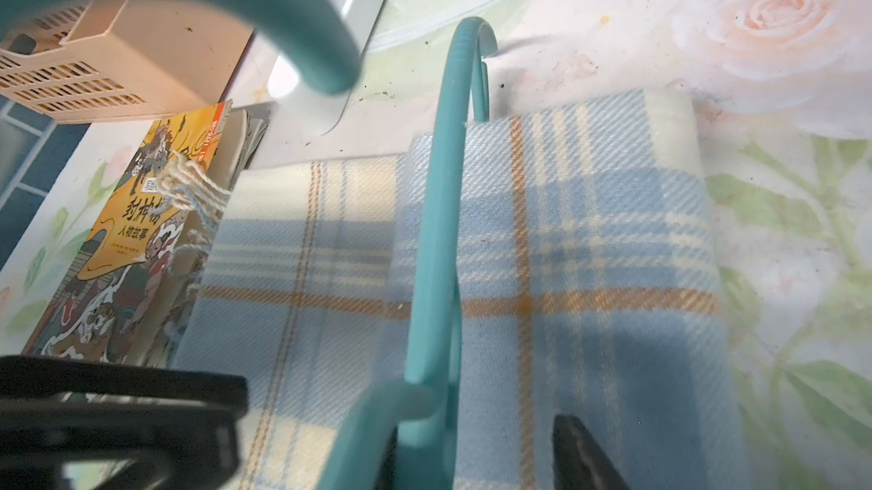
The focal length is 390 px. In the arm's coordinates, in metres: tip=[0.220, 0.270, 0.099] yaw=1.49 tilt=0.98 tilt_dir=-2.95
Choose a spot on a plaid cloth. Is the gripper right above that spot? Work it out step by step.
Plaid cloth: pixel (584, 260)
Where the gripper would land: (467, 434)
Error right in the picture ≈ 0.029 m
Error up in the picture ≈ 0.055 m
Picture right, in the arm's axes = (cos(yaw), sin(yaw)) = (cos(1.49), sin(1.49)) = (0.081, 0.997)
Picture up, in the arm's axes = (-sin(yaw), cos(yaw)) = (-0.997, 0.081)
Move = error right × picture right + error up × picture up = 0.029 × (0.081, 0.997) + 0.055 × (-0.997, 0.081) = (-0.052, 0.033) m
Target = tip + move = (0.220, 0.270) + (-0.052, 0.033) = (0.168, 0.303) m
Length of the move = √((-0.052)² + 0.033²) = 0.062 m
Lined up (within 0.02 m)? 0.062 ≥ 0.02, so no
